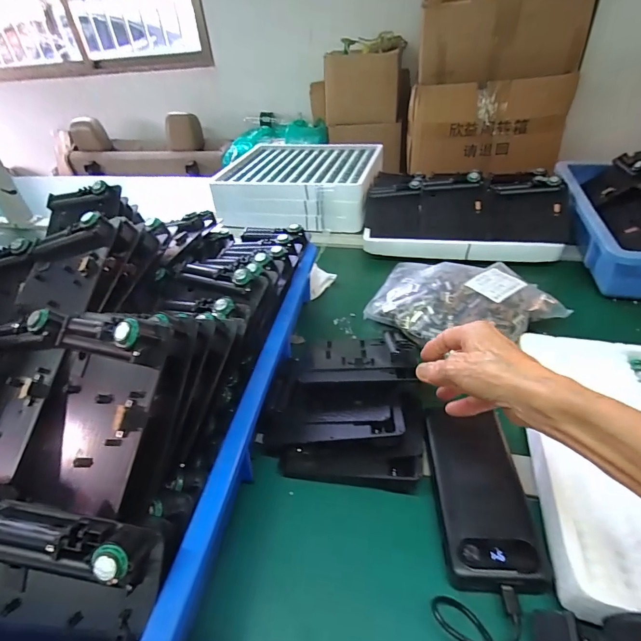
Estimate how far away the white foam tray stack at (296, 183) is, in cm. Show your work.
Edge pixels: (209, 183), (371, 183)
True span ≈ 36.8 cm
Apparent span = 371 − 209 = 162 px
Focal length ≈ 380 px
Depth = focal length × true span / apparent span = 380 × 36.8 / 162 = 86.3 cm
